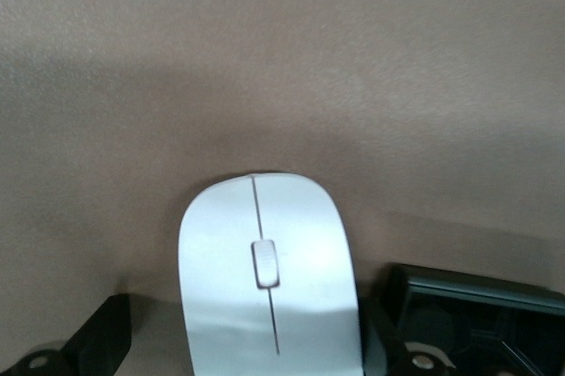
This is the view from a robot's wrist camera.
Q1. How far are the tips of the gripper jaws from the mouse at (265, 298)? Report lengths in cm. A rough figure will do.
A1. 5

